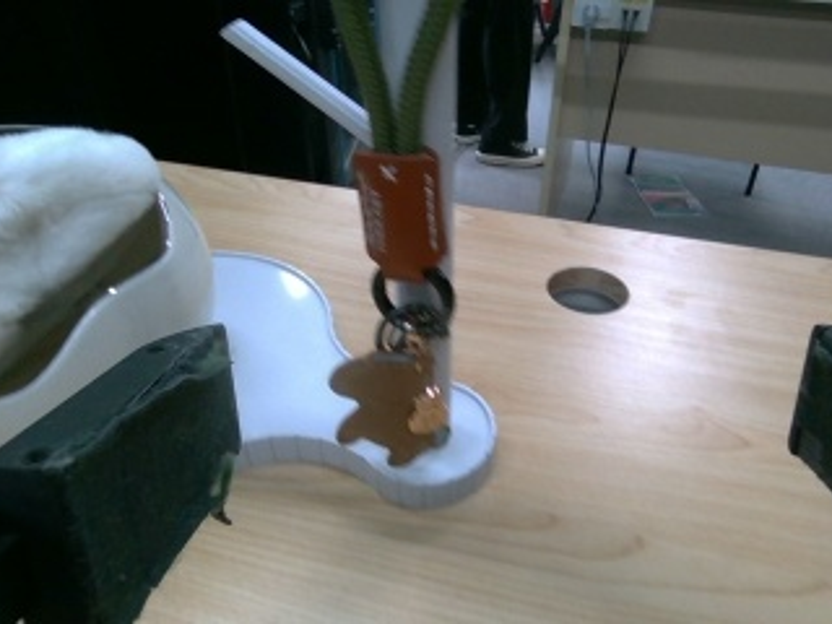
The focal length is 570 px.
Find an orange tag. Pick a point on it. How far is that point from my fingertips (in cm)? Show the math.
Where the fingertips would meet: at (511, 344), depth: about 11.2 cm
Orange tag: at (396, 178), depth: about 14.5 cm
Ahead = object depth - fingertip depth = 14.5 - 11.2 = 3.3 cm
Right of the fingertips: about -2.7 cm
Down from the fingertips: about -4.1 cm
Distance = sqrt(ahead^2 + right^2 + down^2) = sqrt(3.3^2 + (-2.7)^2 + (-4.1)^2) = 5.9 cm
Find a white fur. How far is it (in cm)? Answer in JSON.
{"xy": [29, 198], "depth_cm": 16.4}
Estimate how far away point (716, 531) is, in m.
0.219
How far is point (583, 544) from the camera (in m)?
0.214
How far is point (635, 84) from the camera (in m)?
1.308
